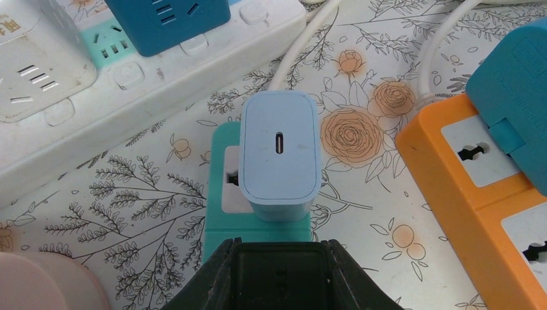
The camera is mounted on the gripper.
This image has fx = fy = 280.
Prompt: What is the distance between the camera and pixel (x=251, y=294) in cm? Round it.
Response: 8

Prompt: What depth would a depth sensor at the camera report for pixel (x=300, y=251) in cm? Round it.
Response: 8

Prompt: which is nearer, pixel (x=99, y=124) or pixel (x=210, y=92)
Response: pixel (x=99, y=124)

Prompt: Give the depth of pixel (x=384, y=166) relative to the camera. [cm] Round it.
Response: 17

Prompt: How far off is pixel (x=189, y=225) from whoever took this picture in cm? Round it.
Response: 16

Prompt: depth of pixel (x=224, y=42)
[cm] Round it.
Response: 17

